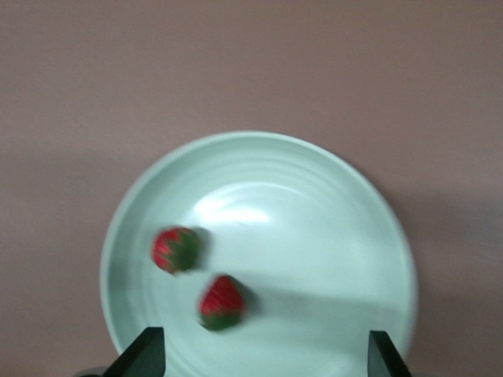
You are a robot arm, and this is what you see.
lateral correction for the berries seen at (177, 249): left
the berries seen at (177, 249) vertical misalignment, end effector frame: up 1.5 in
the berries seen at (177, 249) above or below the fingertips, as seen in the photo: above
